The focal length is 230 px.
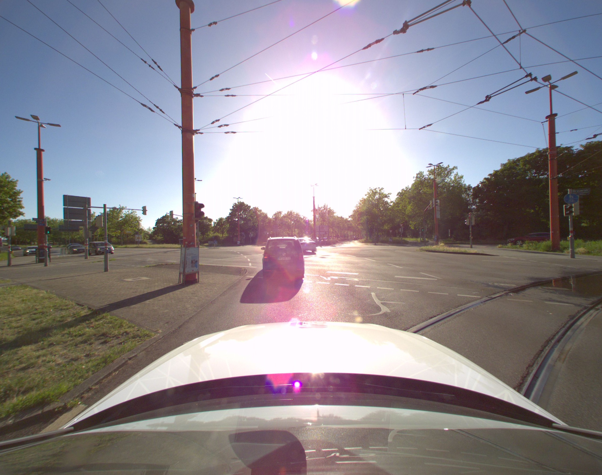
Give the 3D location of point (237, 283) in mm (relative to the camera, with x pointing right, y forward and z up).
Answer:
(-2332, 7805, -1616)

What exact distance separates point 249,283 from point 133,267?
9.29 m

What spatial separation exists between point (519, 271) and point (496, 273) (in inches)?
53.3

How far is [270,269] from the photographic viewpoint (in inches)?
329

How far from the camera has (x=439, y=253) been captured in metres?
16.9

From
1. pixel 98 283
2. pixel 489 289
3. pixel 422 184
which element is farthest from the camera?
pixel 422 184

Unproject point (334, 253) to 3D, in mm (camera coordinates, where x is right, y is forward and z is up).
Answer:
(2540, 19652, -1517)

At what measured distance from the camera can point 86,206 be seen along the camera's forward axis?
23.5m

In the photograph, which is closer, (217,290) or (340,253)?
(217,290)

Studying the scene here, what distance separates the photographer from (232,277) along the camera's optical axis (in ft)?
30.5

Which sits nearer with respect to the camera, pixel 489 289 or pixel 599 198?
pixel 489 289

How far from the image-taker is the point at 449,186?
5001cm

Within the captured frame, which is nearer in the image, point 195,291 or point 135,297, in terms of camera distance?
point 135,297

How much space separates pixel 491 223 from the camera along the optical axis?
1528 inches

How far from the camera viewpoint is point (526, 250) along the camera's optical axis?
61.5ft

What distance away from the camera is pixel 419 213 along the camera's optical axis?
51.8 metres

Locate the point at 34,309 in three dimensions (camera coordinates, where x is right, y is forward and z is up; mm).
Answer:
(-5897, 4904, -1568)

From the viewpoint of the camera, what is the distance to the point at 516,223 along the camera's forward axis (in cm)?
3748

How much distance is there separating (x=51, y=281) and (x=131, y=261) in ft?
34.0

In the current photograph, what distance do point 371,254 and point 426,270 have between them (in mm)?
7903

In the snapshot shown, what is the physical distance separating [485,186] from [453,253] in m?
27.8

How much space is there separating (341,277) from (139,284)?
7089 millimetres

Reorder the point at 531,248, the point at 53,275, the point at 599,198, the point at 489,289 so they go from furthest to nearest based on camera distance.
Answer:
the point at 599,198
the point at 531,248
the point at 53,275
the point at 489,289
